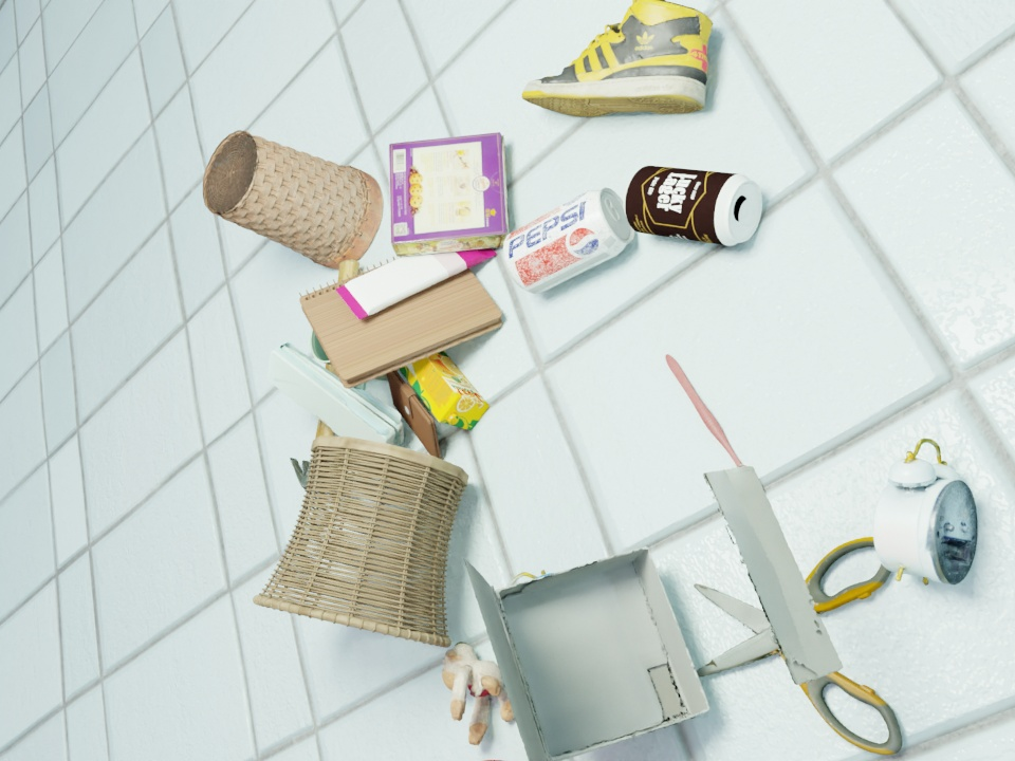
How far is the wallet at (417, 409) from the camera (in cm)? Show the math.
Edge pixels: (386, 375), (441, 456)
True size across the line of sight: about 12.3 cm
Size in pixels = sqrt((441 - 386)^2 + (456 - 375)^2) = 98 px
Focal length: about 970 px
Depth = focal length * true size / size in pixels = 970 * 12.3 / 98 = 121.7 cm
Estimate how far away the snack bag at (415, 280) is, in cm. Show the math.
Edge pixels: (355, 315), (491, 249)
True size across the line of sight: about 19.0 cm
Size in pixels = sqrt((491 - 355)^2 + (315 - 249)^2) = 151 px
Depth = focal length * true size / size in pixels = 970 * 19.0 / 151 = 122.1 cm
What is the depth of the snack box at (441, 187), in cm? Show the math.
Edge pixels: (448, 137), (448, 252)
True size across the line of sight: about 14.4 cm
Size in pixels = 252 - 137 = 115 px
Depth = focal length * true size / size in pixels = 970 * 14.4 / 115 = 121.5 cm
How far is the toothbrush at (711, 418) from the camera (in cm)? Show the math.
Edge pixels: (665, 354), (742, 468)
True size across the line of sight: about 13.6 cm
Size in pixels = sqrt((742 - 665)^2 + (468 - 354)^2) = 138 px
Depth = focal length * true size / size in pixels = 970 * 13.6 / 138 = 95.6 cm
